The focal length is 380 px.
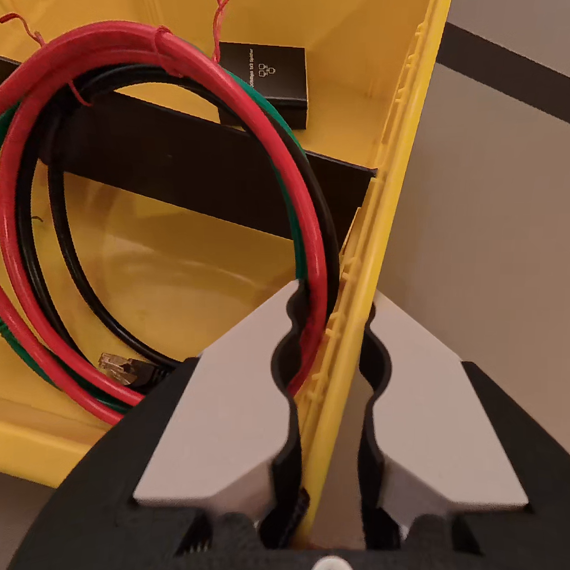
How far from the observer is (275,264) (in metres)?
0.223

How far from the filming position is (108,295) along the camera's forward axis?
22.0cm

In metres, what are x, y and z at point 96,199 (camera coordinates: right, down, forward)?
(-0.107, -0.047, 0.242)

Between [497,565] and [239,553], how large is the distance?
3.7 centimetres

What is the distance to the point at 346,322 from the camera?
0.122 metres

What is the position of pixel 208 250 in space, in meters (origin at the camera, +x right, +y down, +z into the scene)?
(-0.042, -0.017, 0.229)

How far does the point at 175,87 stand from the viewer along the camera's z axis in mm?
271

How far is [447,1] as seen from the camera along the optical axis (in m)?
0.172

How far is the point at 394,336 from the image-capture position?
3.88 inches

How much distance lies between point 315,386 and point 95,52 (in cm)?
14.0

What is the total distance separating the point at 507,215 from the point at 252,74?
0.619 ft

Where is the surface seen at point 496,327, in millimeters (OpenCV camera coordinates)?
(128, 27, 211)

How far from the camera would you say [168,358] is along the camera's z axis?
193 millimetres

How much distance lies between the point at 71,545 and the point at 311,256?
99mm

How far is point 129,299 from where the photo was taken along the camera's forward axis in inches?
8.59

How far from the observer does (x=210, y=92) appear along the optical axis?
0.145 metres

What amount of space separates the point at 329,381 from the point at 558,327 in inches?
7.20
